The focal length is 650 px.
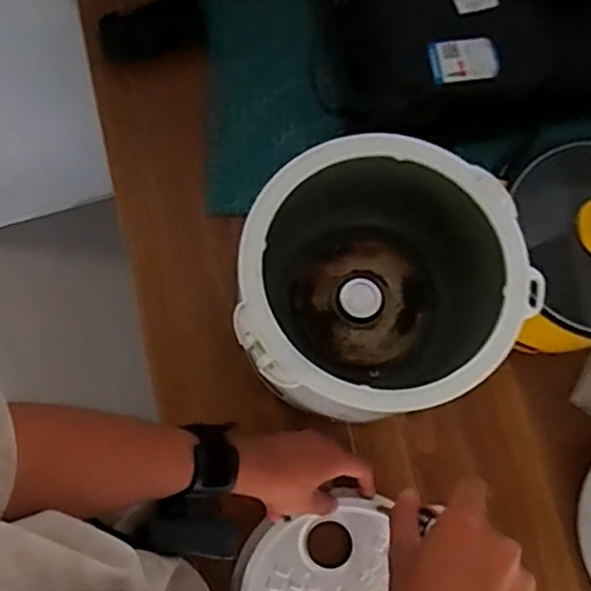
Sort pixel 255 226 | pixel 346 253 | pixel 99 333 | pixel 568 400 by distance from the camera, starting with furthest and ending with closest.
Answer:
pixel 99 333 → pixel 568 400 → pixel 346 253 → pixel 255 226

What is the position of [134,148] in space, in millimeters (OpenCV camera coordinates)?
(-168, -153, 665)

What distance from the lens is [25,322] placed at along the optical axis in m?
1.516

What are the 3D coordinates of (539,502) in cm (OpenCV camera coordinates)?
(23.1, 19.9, 64.4)

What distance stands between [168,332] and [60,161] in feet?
2.449

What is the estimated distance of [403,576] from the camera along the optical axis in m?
0.384

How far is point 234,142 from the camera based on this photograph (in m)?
0.680

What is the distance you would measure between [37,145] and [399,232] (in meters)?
0.836

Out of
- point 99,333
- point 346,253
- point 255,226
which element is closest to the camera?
point 255,226

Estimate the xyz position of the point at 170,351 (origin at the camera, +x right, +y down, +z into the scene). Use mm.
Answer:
(-126, 56, 638)

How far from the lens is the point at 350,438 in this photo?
0.619 metres

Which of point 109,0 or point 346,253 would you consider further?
point 109,0

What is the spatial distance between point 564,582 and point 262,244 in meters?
0.441

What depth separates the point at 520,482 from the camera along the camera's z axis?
645mm

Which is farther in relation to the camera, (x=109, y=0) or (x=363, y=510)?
(x=109, y=0)

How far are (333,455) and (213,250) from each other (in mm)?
244

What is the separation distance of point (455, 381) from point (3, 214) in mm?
1164

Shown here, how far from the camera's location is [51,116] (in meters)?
1.095

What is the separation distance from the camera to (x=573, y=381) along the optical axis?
64.5 cm

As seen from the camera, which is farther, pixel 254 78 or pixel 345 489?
pixel 254 78

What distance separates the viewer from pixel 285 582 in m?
0.573

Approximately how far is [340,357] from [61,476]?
26.1 cm

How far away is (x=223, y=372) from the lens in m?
0.640
